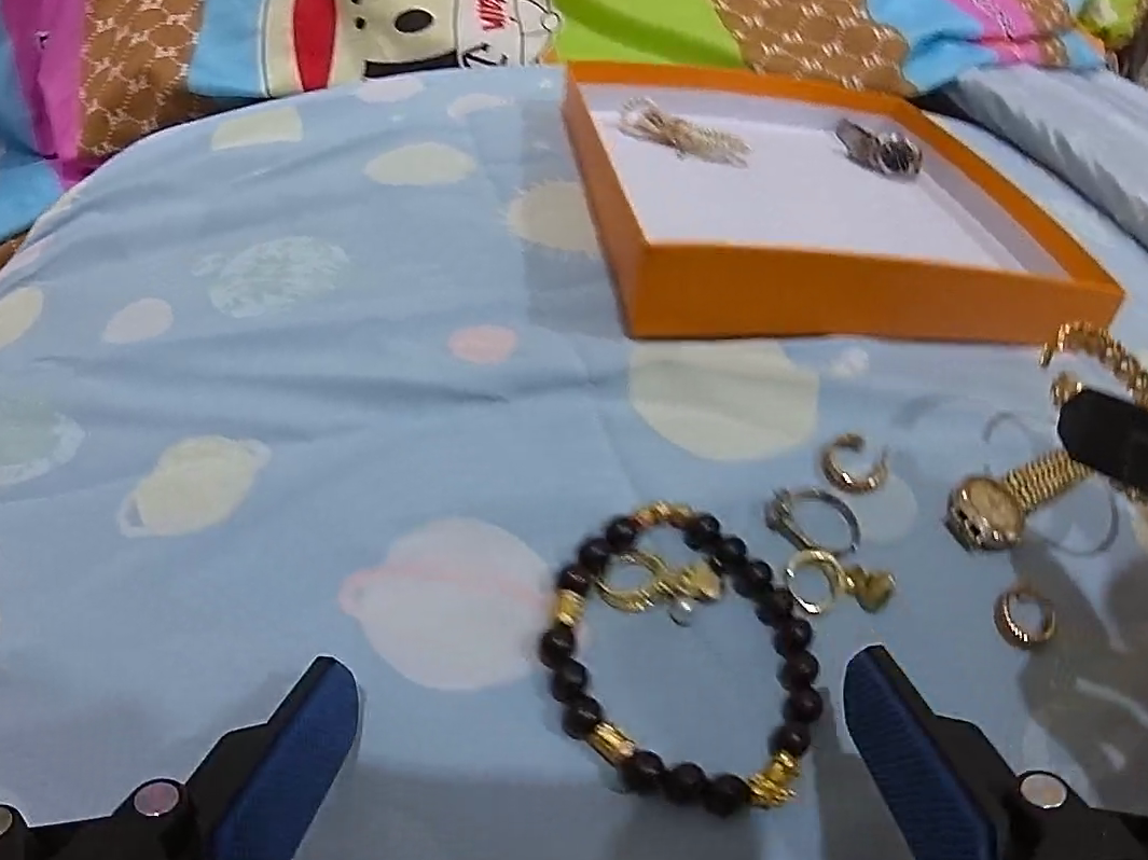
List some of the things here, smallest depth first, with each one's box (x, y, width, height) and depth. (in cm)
1. gold earring: [594, 549, 130, 76], 14.2 cm
2. gold earring: [783, 549, 113, 67], 14.3 cm
3. black beaded bracelet: [539, 502, 287, 315], 14.5 cm
4. silver ring: [764, 487, 97, 71], 15.5 cm
5. orange box lid: [564, 63, 560, 281], 24.4 cm

